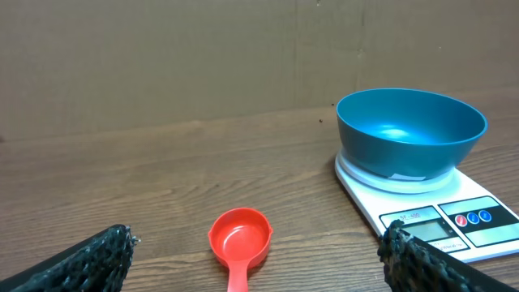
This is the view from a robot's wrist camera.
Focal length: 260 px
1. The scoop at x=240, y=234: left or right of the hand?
left
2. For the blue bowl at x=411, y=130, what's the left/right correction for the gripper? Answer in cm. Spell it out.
twenty-three centimetres right
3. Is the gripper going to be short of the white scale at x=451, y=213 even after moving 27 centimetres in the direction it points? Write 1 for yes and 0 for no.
0
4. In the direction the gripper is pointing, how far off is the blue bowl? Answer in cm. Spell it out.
twenty-nine centimetres
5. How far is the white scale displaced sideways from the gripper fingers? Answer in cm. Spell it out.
twenty-one centimetres right
